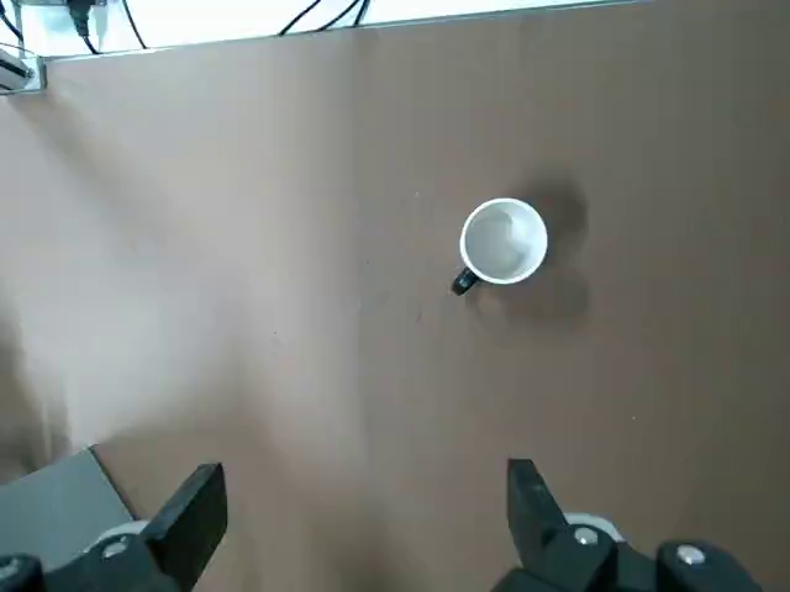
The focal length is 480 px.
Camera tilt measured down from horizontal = 85°
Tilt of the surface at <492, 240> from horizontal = 8°
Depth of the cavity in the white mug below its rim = 8cm
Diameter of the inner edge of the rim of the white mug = 9cm
